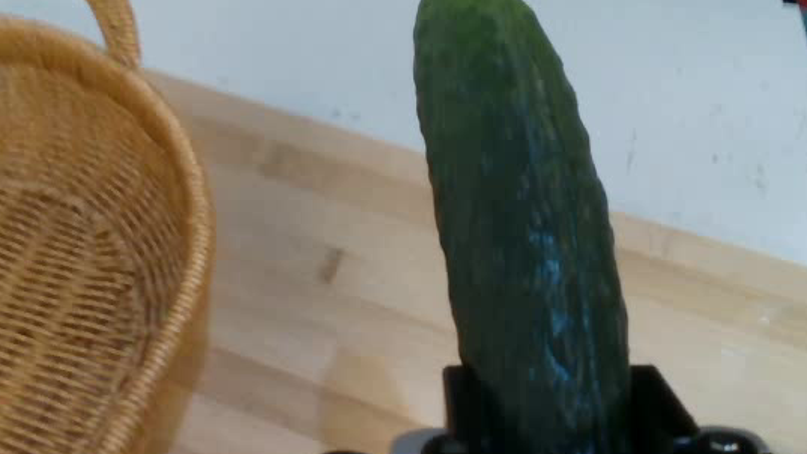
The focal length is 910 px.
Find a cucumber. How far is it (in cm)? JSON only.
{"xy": [516, 185], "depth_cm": 16.6}
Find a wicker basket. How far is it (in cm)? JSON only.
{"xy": [59, 241], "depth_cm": 44.6}
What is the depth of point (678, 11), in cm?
53.7
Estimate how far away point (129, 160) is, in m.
0.447
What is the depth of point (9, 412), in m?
0.400
